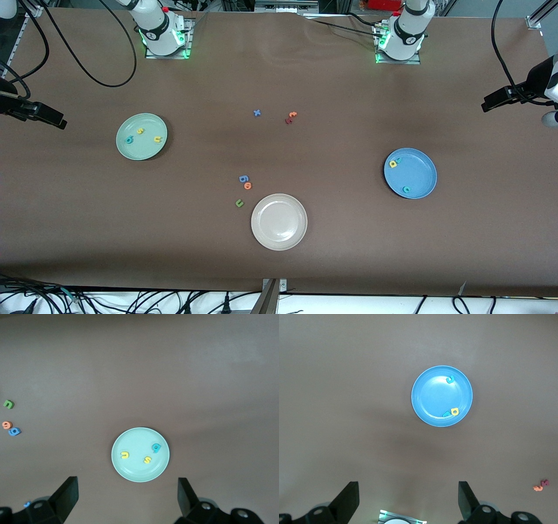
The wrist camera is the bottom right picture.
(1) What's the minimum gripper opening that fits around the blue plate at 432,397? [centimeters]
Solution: 19.8 centimeters
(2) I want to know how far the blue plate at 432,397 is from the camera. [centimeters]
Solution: 56.6 centimeters
